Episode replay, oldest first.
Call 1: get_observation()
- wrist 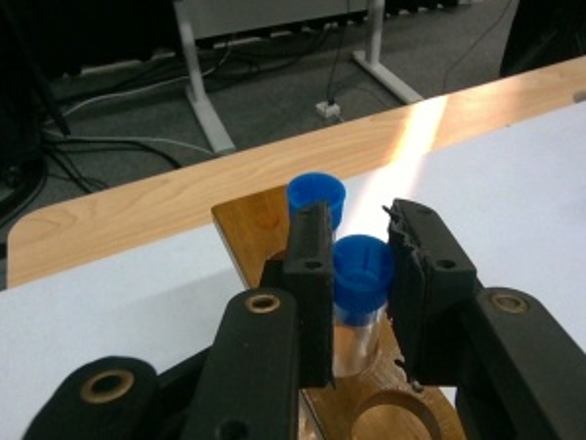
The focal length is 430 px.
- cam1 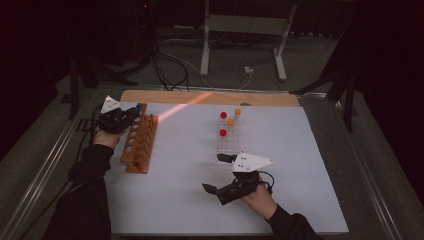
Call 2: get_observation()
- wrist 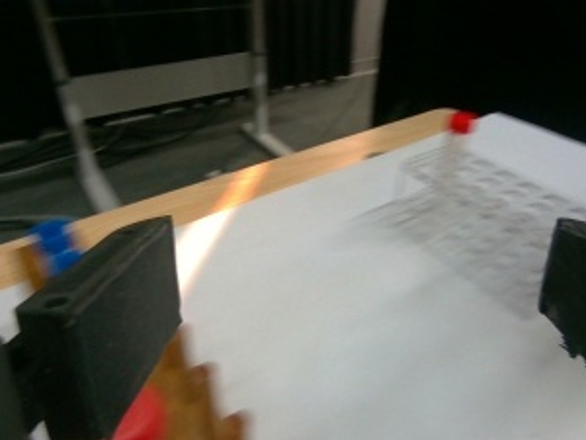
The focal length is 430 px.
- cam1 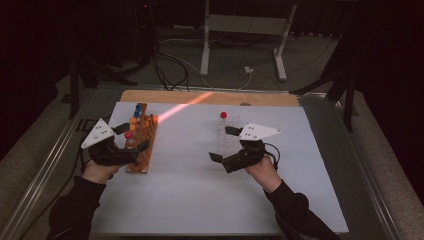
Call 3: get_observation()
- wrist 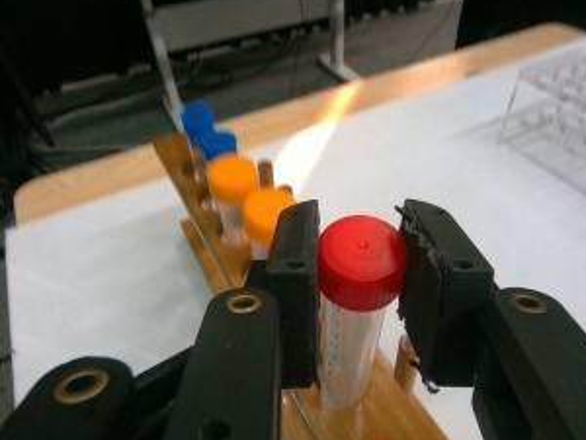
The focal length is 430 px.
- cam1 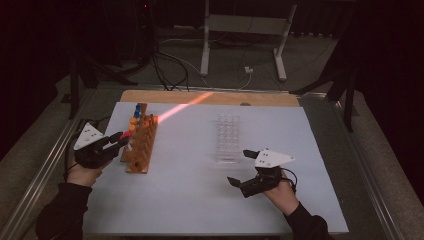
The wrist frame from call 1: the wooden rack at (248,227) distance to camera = 16.3 centimeters
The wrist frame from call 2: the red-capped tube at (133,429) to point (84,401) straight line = 11.8 centimeters
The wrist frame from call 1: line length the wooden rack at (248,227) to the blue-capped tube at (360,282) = 8.2 centimeters
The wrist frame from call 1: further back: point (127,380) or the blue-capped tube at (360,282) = the blue-capped tube at (360,282)
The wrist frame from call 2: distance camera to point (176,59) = 205.7 centimeters
